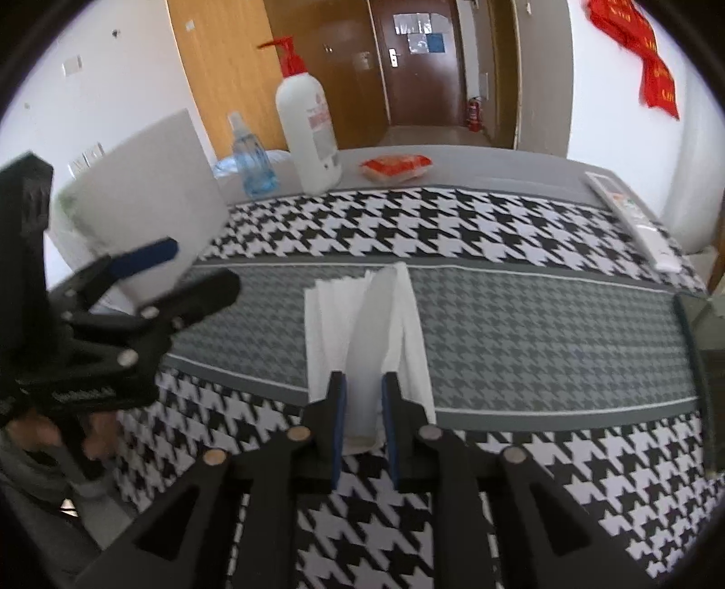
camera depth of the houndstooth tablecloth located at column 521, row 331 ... 6 in.
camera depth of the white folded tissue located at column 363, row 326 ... 6 in.
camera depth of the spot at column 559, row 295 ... 6 in.
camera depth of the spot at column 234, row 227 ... 12 in.
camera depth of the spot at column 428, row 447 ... 3 in.
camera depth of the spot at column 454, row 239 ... 8 in.
